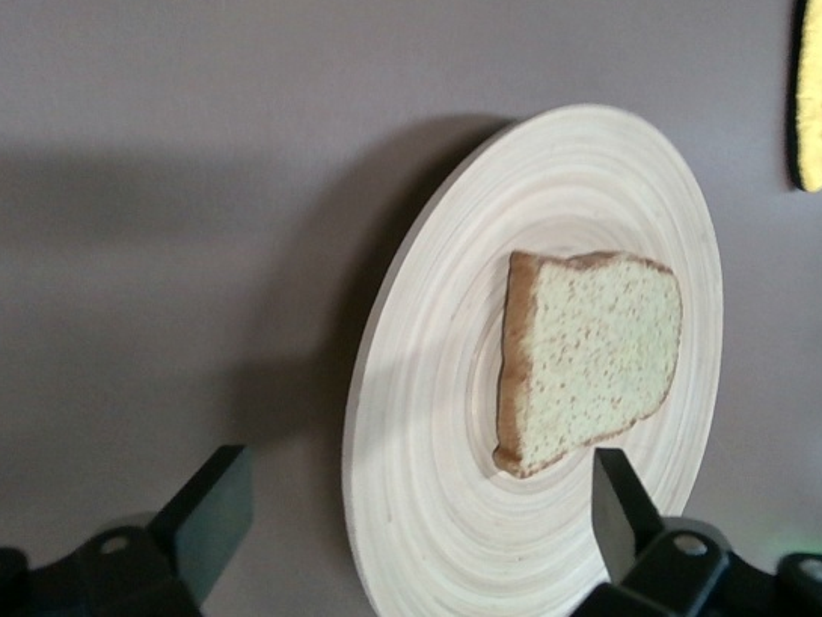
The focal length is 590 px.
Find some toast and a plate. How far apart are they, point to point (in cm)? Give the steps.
Toast: at (590, 361), depth: about 33.1 cm
Plate: at (424, 495), depth: about 26.7 cm
Difference across the image: about 10.4 cm
Depth difference = 33.1 - 26.7 = 6.4 cm
Distance = sqrt(difference across the image^2 + depth difference^2) = sqrt(10.4^2 + 6.4^2) = 12.2 cm
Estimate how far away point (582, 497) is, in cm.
36.9
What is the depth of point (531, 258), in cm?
29.8
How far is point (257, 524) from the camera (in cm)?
23.7
